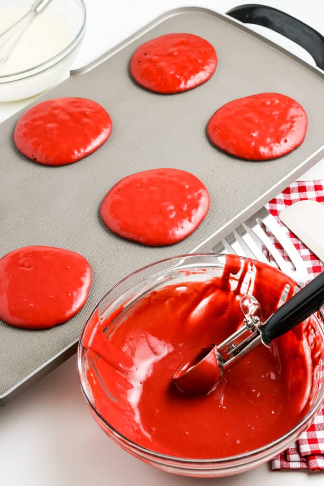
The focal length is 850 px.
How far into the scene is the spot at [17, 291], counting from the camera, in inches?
About 27.9 inches

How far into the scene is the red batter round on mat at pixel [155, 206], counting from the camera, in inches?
About 29.6 inches

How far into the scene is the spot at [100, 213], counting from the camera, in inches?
About 30.0 inches

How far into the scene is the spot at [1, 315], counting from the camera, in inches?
About 27.6 inches

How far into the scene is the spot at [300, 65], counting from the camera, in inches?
About 34.4 inches

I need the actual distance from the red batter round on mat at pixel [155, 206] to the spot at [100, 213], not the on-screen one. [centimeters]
About 5.0 centimeters

